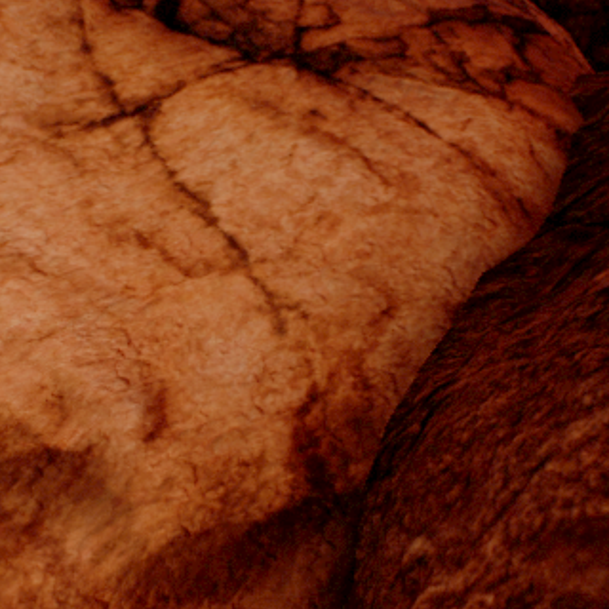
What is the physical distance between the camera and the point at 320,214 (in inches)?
185

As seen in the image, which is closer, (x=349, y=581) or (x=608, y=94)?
(x=349, y=581)

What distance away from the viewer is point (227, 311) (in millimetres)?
4236

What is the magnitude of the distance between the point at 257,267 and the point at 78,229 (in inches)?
51.4

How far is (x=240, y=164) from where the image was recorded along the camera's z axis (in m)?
4.76

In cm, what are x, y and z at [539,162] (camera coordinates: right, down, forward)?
(188, -115, 562)

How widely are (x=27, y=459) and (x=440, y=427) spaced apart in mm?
2517

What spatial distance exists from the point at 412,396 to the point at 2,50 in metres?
4.17

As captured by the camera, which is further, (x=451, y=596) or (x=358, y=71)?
(x=358, y=71)

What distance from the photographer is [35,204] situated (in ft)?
13.7

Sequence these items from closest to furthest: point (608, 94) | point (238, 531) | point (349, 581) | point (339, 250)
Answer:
point (238, 531) < point (349, 581) < point (339, 250) < point (608, 94)

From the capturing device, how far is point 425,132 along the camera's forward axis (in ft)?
17.3

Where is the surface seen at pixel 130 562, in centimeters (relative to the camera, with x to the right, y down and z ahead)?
(-111, 164, 362)

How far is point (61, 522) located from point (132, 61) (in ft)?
12.3

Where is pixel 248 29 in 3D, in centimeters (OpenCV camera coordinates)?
(-56, -247, 572)

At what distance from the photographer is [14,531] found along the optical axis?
3.54 meters

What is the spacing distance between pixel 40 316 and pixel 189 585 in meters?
1.98

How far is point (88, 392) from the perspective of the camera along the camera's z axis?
12.2 feet

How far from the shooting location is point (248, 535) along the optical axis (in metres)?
3.85

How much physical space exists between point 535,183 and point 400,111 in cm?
124

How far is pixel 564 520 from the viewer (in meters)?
2.50

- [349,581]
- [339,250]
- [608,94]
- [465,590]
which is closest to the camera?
[465,590]

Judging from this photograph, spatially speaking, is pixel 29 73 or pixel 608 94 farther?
pixel 608 94
